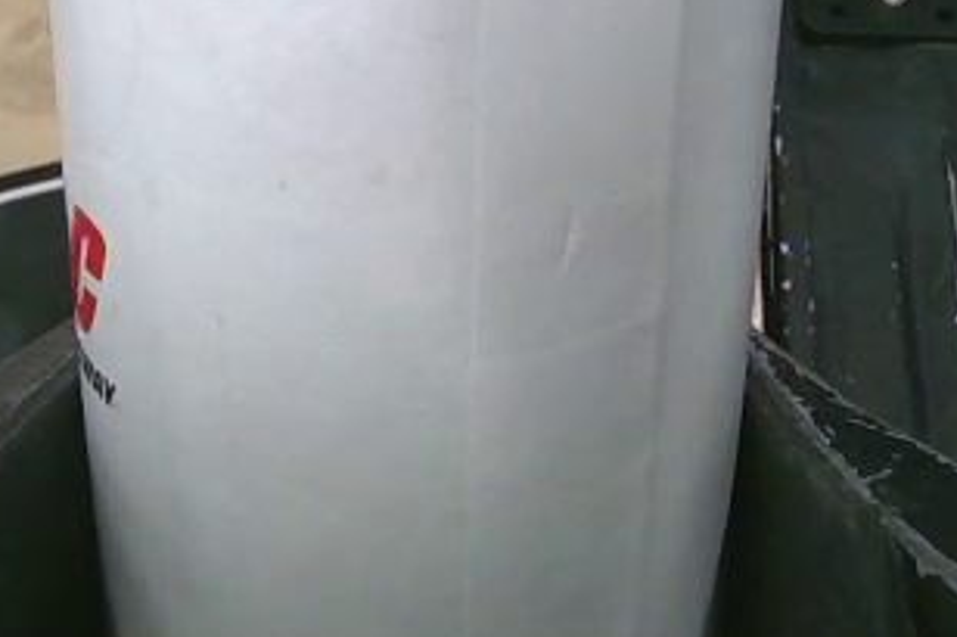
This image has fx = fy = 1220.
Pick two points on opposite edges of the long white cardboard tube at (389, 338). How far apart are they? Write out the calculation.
Real size ≈ 5.5 cm
Edge pixels: (79, 338), (747, 338)
Apparent size = 747 - 79 = 668 px
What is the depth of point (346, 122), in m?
0.078
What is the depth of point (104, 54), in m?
0.085
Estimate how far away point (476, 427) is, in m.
0.085
